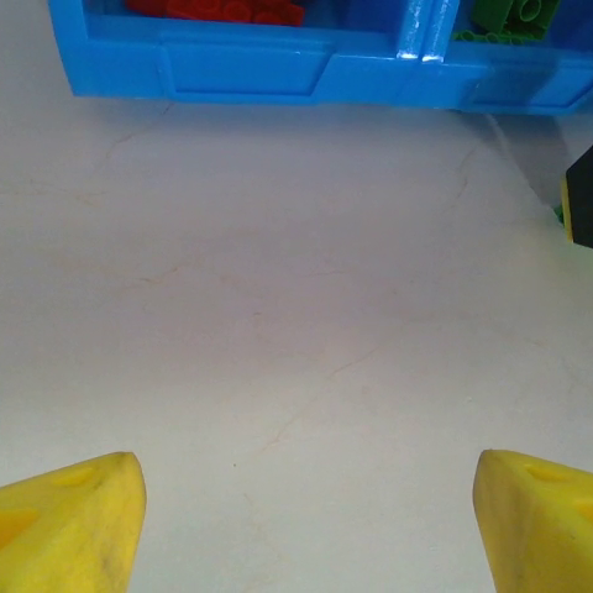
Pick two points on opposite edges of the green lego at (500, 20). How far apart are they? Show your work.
True size ≈ 4.5 cm
Endpoints: (472, 20), (551, 20)
Apparent size = 551 - 472 = 79 px
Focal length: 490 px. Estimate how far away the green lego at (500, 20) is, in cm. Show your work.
Depth = focal length * true size / apparent size = 490 * 4.5 / 79 = 27.9 cm
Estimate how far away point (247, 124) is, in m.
0.257
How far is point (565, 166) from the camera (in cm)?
29.8
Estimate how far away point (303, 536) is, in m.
0.203
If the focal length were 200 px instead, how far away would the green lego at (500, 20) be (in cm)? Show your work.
Depth = focal length * true size / apparent size = 200 * 4.5 / 79 = 11.4 cm
